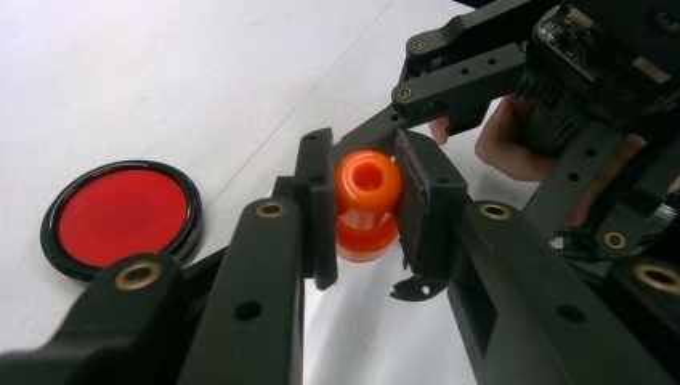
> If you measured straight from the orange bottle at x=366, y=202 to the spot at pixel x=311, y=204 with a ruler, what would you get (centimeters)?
2.3 centimetres or so.
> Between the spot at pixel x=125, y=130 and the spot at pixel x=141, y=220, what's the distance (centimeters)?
Straight line: 7.7 centimetres.
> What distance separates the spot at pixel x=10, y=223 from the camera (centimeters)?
I'd estimate 16.7 centimetres.
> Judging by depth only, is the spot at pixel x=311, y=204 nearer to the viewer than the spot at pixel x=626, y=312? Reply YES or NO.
NO
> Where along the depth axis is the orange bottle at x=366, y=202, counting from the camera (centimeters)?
Maybe 10.2 centimetres.
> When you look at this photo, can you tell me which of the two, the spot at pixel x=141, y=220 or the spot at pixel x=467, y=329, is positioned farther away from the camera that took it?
The spot at pixel x=141, y=220 lies farther out.
